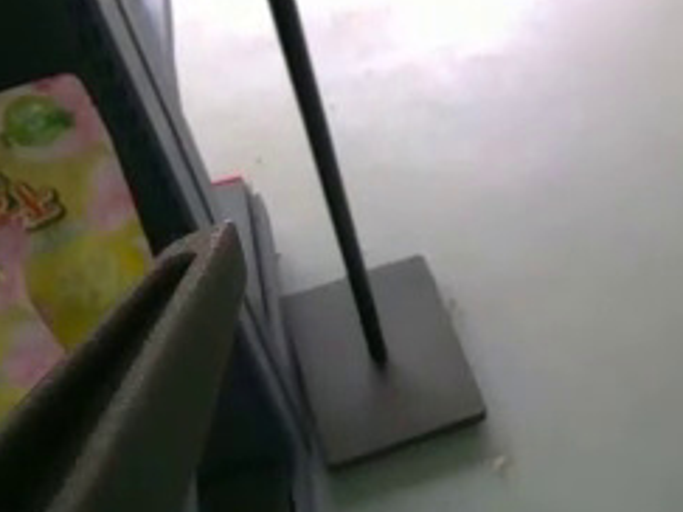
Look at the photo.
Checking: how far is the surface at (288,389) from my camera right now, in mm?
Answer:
1152 millimetres from the camera.
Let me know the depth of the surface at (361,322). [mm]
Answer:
1220 millimetres from the camera.
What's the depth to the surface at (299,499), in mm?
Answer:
It's about 1101 millimetres away.
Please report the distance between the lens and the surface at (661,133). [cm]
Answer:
150.8 centimetres from the camera.
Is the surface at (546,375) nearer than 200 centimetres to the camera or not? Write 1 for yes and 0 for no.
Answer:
1
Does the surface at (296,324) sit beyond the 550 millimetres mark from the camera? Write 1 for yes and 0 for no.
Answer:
1
